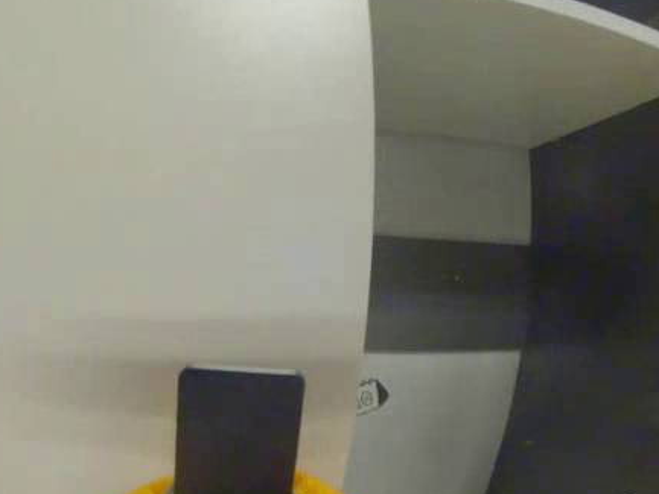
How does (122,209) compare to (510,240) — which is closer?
(122,209)

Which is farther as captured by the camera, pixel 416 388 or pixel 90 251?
pixel 416 388

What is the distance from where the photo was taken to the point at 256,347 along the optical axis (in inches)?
5.84

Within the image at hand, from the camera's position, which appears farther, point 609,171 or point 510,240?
point 510,240

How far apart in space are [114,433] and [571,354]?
1.324 ft

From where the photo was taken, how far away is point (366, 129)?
159 millimetres

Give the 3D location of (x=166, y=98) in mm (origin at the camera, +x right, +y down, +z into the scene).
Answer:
(-52, -56, 147)

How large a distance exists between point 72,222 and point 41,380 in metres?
0.062

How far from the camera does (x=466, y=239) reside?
47.3cm

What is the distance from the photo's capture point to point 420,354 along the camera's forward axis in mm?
463

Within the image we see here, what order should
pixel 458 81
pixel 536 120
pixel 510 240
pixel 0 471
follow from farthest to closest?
pixel 510 240 → pixel 536 120 → pixel 458 81 → pixel 0 471

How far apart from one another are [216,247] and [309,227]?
0.030 metres

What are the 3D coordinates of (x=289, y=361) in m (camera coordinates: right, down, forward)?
(-0.012, 0.041, 0.150)

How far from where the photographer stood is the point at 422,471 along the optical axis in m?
0.465

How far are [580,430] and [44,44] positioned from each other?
48.7cm

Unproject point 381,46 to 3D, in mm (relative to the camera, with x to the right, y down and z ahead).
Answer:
(37, -140, 278)

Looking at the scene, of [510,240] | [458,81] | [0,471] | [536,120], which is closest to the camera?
[0,471]

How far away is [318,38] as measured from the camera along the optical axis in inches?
6.22

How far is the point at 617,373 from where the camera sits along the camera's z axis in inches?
13.45

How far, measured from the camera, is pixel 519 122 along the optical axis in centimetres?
40.6

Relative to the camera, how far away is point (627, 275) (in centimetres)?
34.5

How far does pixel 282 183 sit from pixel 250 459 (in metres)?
0.094

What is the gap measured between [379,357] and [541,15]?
1.168 ft
